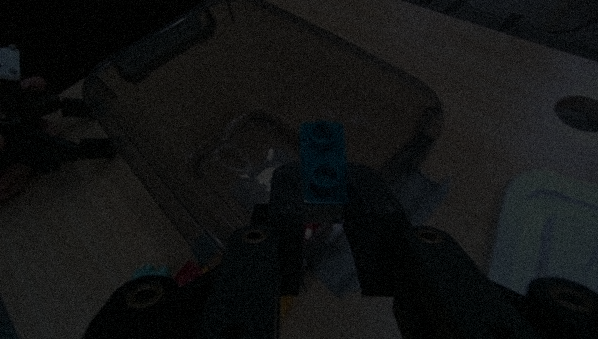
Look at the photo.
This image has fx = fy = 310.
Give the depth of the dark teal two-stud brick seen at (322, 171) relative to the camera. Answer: Looks like 10.5 centimetres.
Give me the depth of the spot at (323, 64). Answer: Depth: 25.1 centimetres.
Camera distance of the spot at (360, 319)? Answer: I'd estimate 23.8 centimetres.
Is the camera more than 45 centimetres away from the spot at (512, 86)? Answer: Nope.
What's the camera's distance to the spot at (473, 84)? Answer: Somewhere near 35.2 centimetres.
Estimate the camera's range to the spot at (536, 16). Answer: 135.1 centimetres from the camera.
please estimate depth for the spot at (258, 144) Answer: I'd estimate 34.3 centimetres.
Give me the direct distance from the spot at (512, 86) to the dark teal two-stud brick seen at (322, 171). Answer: Looks like 34.6 centimetres.
